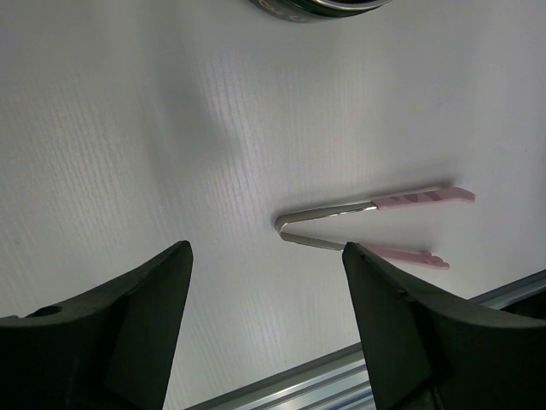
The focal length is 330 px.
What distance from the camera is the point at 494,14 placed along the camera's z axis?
257 millimetres

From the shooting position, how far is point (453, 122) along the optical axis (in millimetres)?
282

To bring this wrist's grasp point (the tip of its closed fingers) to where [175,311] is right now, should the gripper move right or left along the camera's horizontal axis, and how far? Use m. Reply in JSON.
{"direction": "left", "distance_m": 0.035}

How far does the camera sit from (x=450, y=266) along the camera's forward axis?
0.351 m

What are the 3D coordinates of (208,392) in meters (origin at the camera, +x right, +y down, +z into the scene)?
(-0.061, 0.170, 0.305)

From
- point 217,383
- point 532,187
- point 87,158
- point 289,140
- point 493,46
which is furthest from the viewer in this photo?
point 532,187

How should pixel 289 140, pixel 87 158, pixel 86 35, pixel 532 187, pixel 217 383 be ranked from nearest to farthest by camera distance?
pixel 86 35
pixel 87 158
pixel 289 140
pixel 217 383
pixel 532 187

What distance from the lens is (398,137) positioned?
0.270m

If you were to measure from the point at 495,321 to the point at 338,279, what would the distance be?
24.6cm

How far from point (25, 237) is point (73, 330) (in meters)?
0.187

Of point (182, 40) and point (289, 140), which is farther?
point (289, 140)

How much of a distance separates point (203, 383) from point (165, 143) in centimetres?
21.7

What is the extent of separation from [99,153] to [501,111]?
1.077ft

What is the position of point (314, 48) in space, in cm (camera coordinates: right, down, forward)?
(2.7, -10.7, 22.1)

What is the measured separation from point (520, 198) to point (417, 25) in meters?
0.227

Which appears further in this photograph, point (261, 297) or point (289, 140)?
point (261, 297)

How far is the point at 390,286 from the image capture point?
9.4cm

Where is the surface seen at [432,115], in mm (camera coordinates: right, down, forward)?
(131, -76, 273)

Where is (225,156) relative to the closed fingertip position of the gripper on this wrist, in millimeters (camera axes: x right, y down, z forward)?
(-31, -54, 79)

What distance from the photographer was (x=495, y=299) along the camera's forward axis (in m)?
0.400

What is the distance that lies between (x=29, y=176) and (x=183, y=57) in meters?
0.115

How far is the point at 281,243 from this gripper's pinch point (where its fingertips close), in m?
0.121

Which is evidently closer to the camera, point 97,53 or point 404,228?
point 97,53

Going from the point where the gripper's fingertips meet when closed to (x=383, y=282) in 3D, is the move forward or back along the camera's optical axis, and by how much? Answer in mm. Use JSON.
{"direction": "back", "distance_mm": 50}

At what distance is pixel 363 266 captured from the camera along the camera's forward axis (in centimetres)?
12.1

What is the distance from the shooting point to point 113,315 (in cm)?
7.6

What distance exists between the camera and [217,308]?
0.894ft
